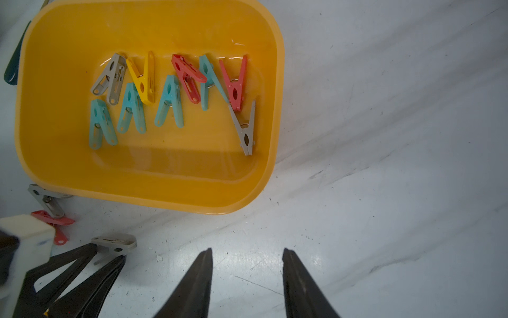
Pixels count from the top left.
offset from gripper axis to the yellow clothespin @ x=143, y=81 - 0.117 m to the left, 0.072 m up
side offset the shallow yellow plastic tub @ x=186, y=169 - 0.074 m to the left
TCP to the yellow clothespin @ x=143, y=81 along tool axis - 0.146 m
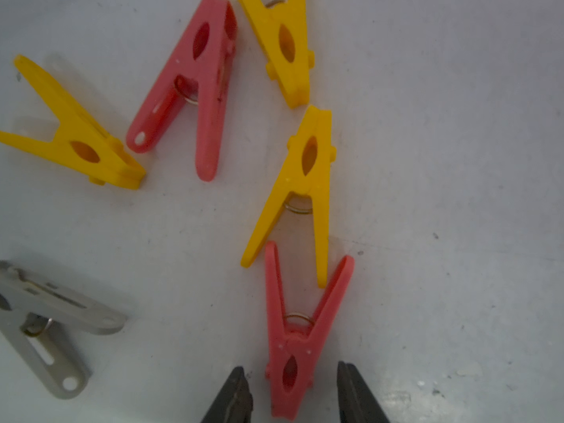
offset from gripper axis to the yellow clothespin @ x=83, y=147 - 0.068 m to the left, 0.069 m up
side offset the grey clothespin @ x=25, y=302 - 0.090 m to the left
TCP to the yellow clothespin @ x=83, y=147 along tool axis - 0.028 m
